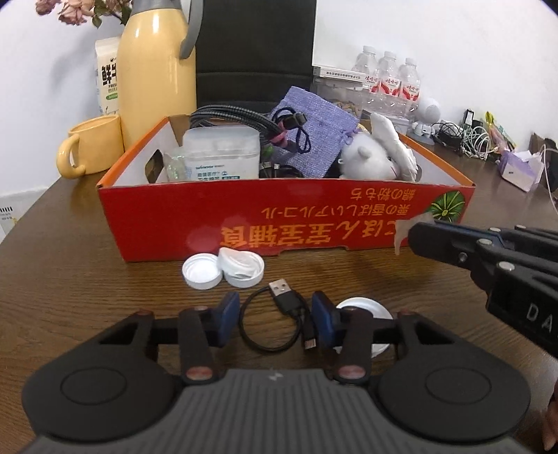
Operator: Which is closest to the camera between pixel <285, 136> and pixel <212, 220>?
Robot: pixel <212, 220>
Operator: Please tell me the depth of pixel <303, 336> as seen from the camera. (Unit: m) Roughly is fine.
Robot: 0.15 m
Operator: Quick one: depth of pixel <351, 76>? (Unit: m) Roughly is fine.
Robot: 0.43 m
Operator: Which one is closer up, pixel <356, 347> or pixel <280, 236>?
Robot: pixel <356, 347>
